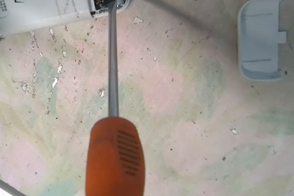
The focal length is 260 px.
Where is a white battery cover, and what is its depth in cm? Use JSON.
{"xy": [260, 39], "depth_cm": 19.3}
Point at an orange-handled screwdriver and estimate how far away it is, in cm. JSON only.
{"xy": [114, 159], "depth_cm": 8.6}
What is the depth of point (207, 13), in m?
0.196
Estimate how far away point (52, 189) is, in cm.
24.2
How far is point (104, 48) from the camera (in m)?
0.211
